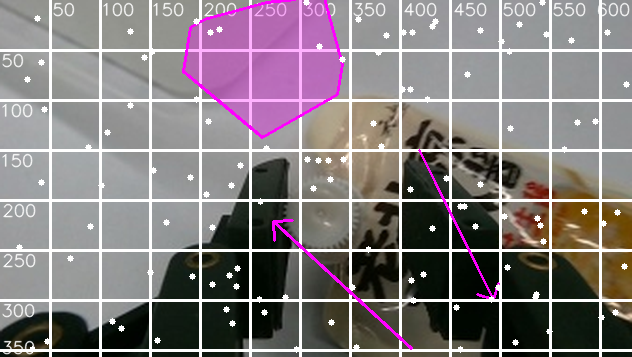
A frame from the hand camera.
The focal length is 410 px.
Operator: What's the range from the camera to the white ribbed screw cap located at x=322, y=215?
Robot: roughly 9.5cm
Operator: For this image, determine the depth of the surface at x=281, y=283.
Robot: roughly 8.1cm
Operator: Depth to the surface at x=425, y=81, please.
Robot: roughly 17.2cm
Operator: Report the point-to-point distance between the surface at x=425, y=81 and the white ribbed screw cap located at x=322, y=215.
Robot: roughly 10.1cm
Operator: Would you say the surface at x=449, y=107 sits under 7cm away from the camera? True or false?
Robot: false
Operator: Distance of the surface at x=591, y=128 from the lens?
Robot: roughly 16.2cm
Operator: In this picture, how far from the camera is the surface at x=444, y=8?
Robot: roughly 20.0cm
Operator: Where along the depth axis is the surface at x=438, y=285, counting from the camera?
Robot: roughly 7.7cm
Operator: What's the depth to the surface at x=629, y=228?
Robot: roughly 9.7cm
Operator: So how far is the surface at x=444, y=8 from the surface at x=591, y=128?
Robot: roughly 8.7cm
